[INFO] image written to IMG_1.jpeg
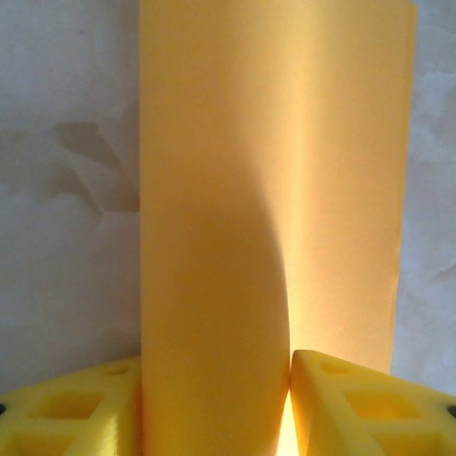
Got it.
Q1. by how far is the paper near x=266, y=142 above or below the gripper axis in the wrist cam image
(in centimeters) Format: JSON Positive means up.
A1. {"up_cm": 5.3}

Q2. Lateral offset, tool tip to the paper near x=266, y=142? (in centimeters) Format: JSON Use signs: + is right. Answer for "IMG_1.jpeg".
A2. {"right_cm": 0.9}

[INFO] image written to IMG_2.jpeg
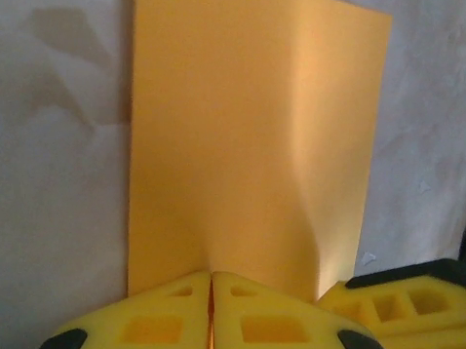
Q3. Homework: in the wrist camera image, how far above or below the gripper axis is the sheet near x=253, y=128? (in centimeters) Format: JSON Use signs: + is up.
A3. {"up_cm": 3.6}

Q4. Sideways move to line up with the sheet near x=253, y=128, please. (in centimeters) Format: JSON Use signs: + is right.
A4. {"right_cm": 1.0}

